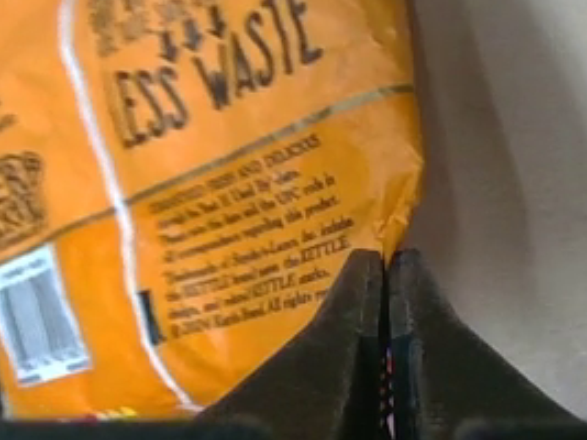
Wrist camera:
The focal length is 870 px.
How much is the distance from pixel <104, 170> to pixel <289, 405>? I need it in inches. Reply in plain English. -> Measured in 3D, the distance from pixel <104, 170> to pixel <289, 405> is 5.1 in.
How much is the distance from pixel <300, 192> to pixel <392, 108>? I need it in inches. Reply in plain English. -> Measured in 3D, the distance from pixel <300, 192> to pixel <392, 108> is 1.0 in.
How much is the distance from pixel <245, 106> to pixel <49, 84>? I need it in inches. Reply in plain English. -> Measured in 3D, the distance from pixel <245, 106> to pixel <49, 84> is 2.5 in.
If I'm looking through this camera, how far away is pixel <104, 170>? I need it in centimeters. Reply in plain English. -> Pixel <104, 170> appears at a camera distance of 20.2 cm.
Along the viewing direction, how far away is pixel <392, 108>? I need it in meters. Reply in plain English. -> Along the camera's viewing axis, pixel <392, 108> is 0.154 m out.
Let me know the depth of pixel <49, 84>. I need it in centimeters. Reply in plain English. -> Relative to the camera, pixel <49, 84> sits at a depth of 21.2 cm.
